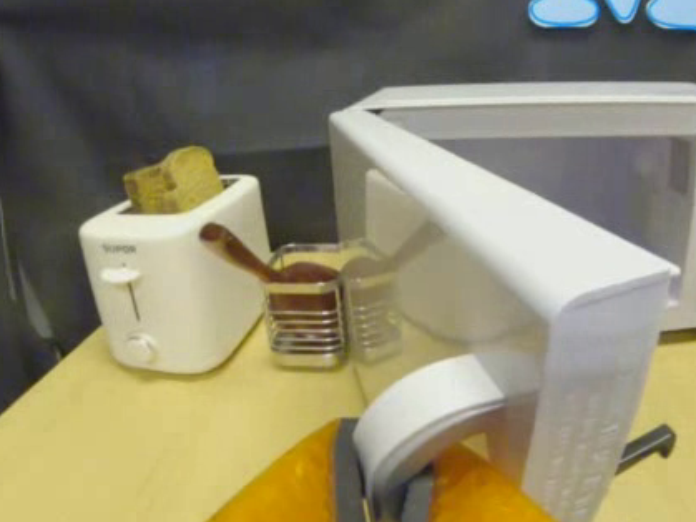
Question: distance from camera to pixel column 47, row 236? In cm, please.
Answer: 88.4

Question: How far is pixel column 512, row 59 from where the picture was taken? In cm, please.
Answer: 74.9

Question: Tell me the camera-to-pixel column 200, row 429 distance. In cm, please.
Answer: 43.9

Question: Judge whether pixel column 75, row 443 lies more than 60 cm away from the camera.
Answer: No.

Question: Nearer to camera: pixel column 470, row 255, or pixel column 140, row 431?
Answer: pixel column 470, row 255

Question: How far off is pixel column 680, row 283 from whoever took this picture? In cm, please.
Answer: 46.1

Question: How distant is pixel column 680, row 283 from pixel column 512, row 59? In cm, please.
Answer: 49.2

